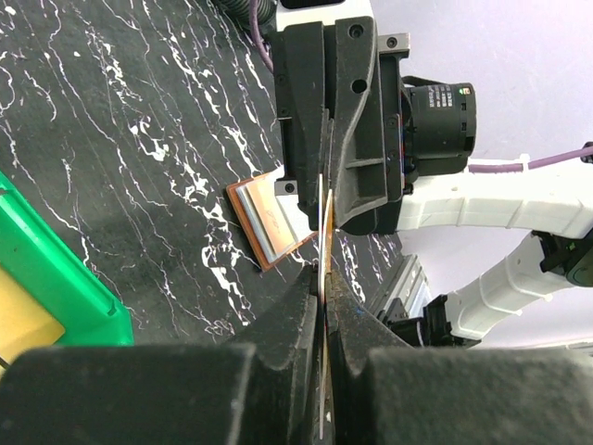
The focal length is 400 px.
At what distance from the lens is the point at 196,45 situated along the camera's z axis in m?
0.494

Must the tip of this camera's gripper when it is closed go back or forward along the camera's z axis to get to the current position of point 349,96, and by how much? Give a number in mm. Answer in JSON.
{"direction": "forward", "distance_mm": 47}

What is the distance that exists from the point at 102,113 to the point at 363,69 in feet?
0.833

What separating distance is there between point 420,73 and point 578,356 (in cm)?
83.5

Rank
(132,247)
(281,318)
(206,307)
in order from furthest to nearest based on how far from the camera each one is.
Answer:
(206,307), (132,247), (281,318)

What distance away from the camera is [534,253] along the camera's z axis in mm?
436

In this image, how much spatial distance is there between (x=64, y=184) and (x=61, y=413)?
1.056 ft

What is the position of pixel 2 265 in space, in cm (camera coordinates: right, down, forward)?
(-17.7, 2.6, 25.4)

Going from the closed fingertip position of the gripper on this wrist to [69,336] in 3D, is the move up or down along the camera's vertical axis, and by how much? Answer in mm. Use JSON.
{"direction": "down", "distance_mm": 55}

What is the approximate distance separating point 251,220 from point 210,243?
0.062 m

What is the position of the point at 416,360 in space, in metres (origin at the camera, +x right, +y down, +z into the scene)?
(0.010, 0.011, 0.032)

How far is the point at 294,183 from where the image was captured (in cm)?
24.5

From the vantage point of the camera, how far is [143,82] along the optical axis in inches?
15.93

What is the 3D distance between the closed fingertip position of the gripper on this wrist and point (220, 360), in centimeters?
11.6

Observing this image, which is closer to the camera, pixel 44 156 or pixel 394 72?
pixel 394 72

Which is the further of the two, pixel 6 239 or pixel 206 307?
pixel 206 307

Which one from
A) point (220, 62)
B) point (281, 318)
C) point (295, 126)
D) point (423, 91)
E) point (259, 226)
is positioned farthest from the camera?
point (220, 62)

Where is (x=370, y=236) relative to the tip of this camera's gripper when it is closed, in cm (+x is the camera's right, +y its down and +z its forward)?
(13.0, 0.8, 59.5)

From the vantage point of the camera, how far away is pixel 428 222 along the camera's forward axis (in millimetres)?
364

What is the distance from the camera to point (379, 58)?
0.762ft

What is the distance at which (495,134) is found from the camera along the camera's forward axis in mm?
750

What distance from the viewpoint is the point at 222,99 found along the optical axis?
19.77 inches

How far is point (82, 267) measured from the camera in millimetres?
263

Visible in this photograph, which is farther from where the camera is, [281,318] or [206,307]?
[206,307]

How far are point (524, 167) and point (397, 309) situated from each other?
0.439 metres

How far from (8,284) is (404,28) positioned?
761 millimetres

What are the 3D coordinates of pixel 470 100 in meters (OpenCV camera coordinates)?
(0.125, -0.088, 0.280)
